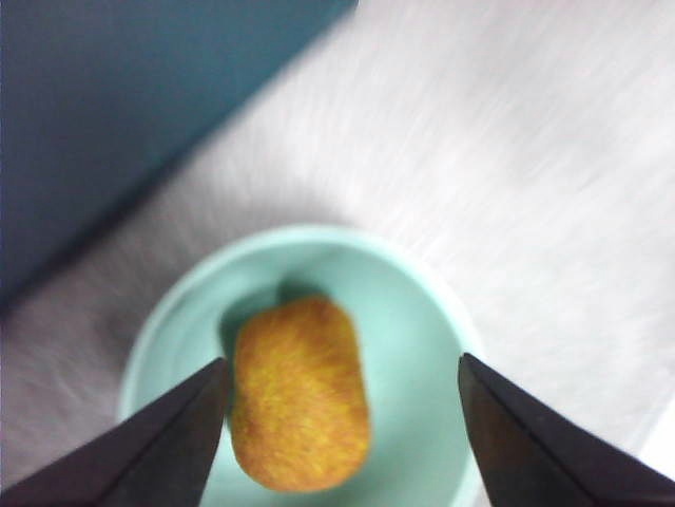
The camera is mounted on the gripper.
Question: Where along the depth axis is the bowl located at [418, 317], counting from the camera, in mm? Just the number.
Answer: 187

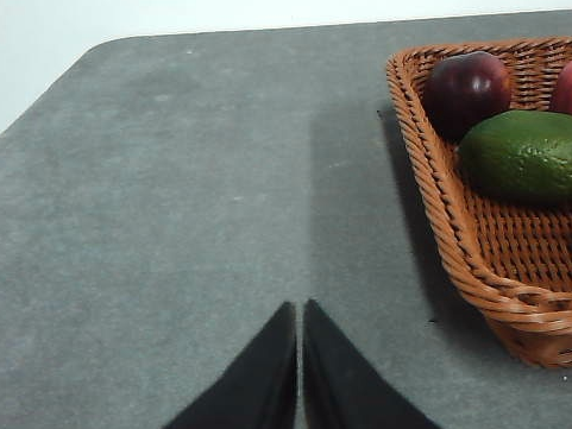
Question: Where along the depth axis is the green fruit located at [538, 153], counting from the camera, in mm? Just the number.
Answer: 294

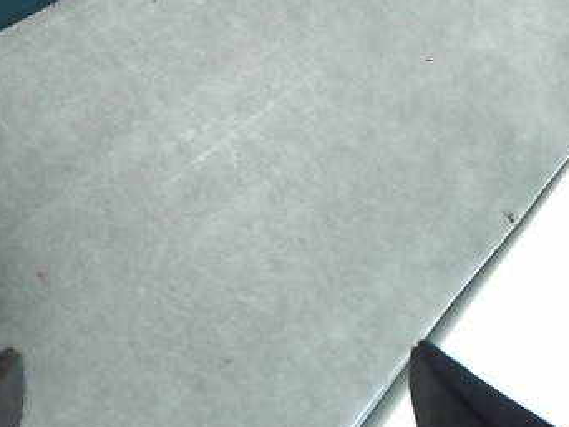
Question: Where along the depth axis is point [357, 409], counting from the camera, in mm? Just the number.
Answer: 369

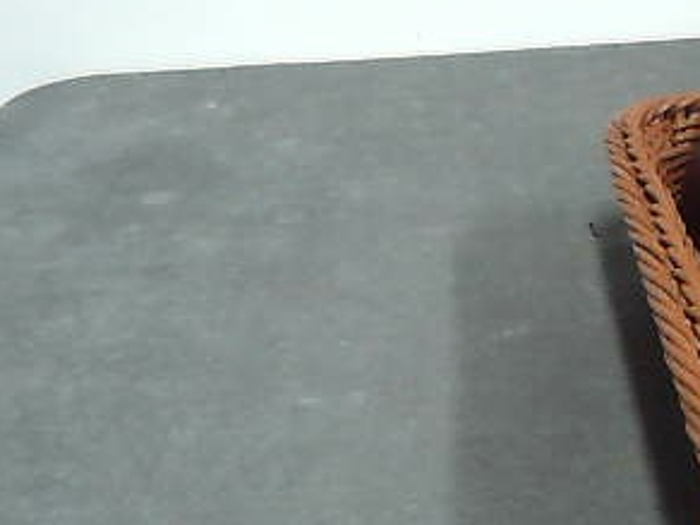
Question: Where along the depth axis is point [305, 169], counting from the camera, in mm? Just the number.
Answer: 570

